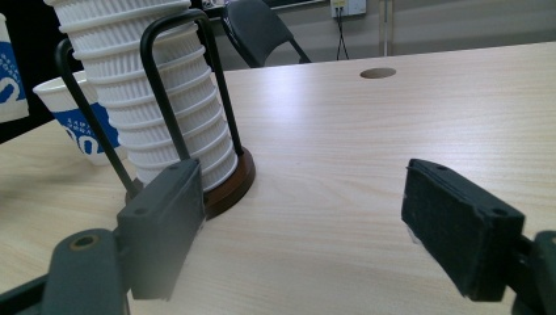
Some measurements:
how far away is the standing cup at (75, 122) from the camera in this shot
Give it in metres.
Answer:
0.280
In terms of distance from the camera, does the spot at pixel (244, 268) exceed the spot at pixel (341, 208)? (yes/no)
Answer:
no
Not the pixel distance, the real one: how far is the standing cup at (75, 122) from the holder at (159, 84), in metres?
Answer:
0.183
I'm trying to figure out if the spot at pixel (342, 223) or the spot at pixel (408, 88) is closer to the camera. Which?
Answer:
spot at pixel (342, 223)
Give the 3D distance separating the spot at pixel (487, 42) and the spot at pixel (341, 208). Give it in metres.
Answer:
1.600
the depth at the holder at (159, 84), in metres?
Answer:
0.156
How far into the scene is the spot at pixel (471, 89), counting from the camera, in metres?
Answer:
0.304
